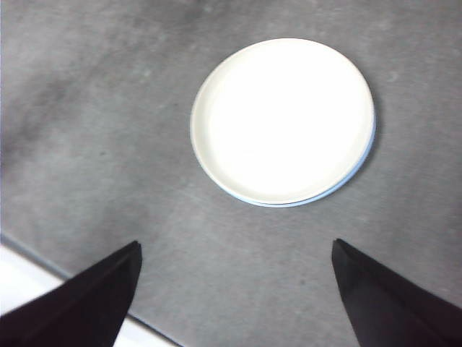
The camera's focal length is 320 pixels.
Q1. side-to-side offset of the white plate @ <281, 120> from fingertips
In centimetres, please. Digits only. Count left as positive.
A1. -5.4

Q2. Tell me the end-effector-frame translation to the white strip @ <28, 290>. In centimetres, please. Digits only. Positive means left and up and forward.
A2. (+25.7, -20.8, +21.8)

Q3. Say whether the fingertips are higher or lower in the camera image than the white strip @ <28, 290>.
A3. higher

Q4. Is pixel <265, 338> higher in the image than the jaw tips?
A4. no

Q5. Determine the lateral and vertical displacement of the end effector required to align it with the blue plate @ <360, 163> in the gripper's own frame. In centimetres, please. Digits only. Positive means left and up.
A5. (-12.9, -4.2)

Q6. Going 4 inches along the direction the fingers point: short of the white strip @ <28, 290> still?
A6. yes

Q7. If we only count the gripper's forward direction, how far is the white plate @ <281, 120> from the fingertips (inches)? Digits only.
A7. 11.4

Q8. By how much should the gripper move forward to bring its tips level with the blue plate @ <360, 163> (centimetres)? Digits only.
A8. 21.7

